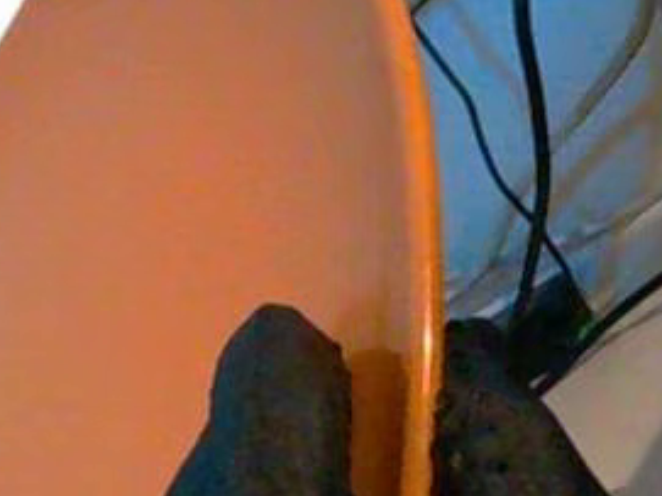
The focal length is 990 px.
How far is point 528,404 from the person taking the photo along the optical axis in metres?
0.078

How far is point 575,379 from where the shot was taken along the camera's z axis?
0.491 meters

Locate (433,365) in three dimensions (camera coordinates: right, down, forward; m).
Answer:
(0.009, 0.010, 0.082)

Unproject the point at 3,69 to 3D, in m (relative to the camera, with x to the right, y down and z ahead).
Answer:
(-0.081, -0.044, 0.240)

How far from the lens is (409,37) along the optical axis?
3.82 inches

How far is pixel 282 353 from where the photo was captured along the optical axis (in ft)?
0.271

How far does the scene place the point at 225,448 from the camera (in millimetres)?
72

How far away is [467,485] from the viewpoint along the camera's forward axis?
7.2 centimetres

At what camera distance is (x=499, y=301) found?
1.930 ft

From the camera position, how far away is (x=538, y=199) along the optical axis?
466mm

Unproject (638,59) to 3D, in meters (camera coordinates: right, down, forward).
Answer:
(0.148, -0.091, 0.473)

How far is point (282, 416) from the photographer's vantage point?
0.074 m
